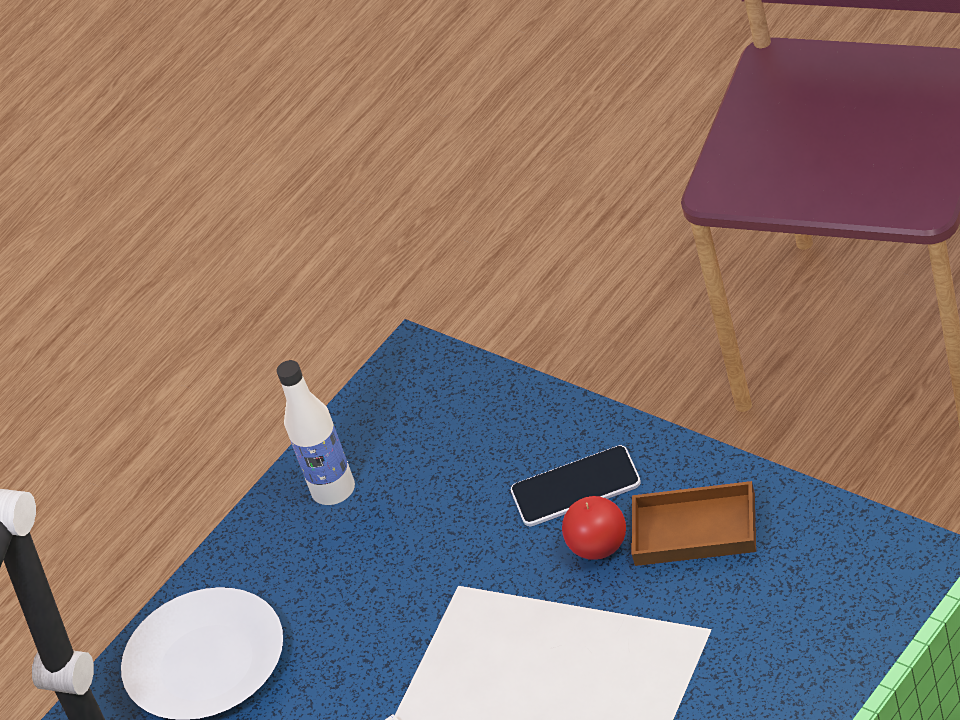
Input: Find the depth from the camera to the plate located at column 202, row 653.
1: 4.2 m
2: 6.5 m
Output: 1
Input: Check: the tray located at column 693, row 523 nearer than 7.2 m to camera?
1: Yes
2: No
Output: 1
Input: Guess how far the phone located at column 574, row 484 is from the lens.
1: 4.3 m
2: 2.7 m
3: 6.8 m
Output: 1
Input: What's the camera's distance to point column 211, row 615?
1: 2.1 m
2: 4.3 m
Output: 2
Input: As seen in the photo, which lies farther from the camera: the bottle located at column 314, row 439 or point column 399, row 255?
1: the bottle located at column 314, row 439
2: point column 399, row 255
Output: 2
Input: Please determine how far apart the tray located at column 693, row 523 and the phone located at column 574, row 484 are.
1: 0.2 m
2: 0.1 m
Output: 1
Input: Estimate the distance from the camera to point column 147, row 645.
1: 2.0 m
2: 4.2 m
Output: 2
